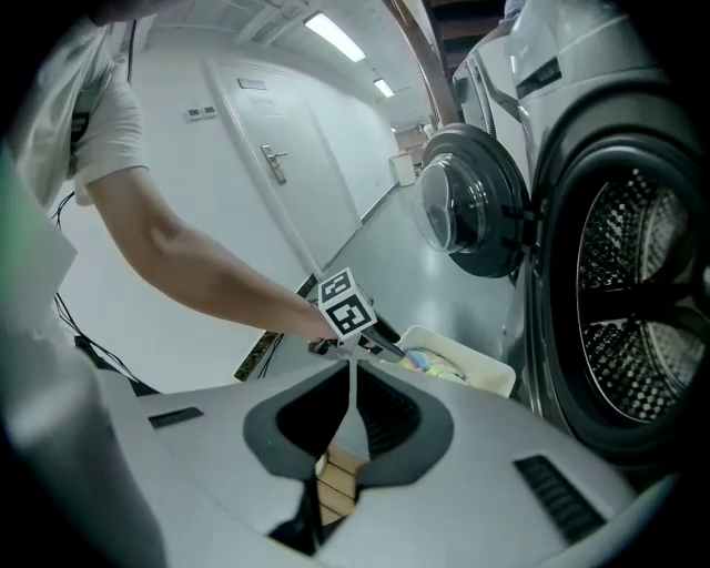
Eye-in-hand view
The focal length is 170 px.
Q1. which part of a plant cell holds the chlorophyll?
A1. the chloroplasts

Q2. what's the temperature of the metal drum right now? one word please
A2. unknown

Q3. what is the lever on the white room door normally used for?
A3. opening the door

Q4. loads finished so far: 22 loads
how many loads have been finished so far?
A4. 22 loads

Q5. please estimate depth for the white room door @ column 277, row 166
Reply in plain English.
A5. Measured from the camera, the white room door @ column 277, row 166 is 1082 mm away.

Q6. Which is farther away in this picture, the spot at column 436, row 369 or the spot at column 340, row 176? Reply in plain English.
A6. Of the spot at column 436, row 369 and the spot at column 340, row 176, the camera is farther from the spot at column 340, row 176.

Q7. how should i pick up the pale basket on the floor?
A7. grip the rim with both hands

